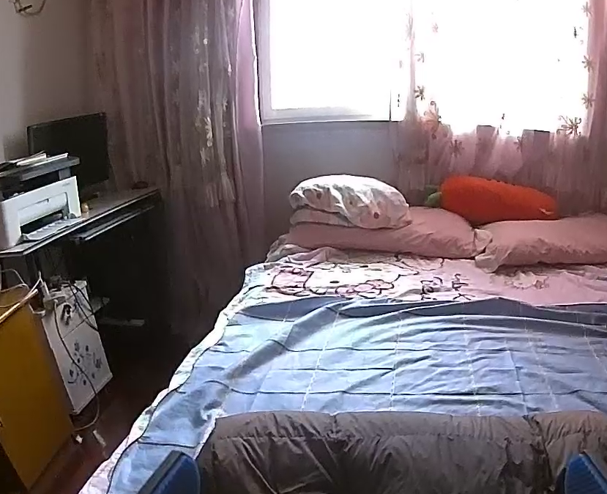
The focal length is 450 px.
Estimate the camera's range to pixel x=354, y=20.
1.580 m
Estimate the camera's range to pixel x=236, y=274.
1.864 m
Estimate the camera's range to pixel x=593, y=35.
1.315 m
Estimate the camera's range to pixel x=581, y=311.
0.954 m
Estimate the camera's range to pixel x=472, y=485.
0.394 m
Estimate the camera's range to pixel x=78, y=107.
1.858 m
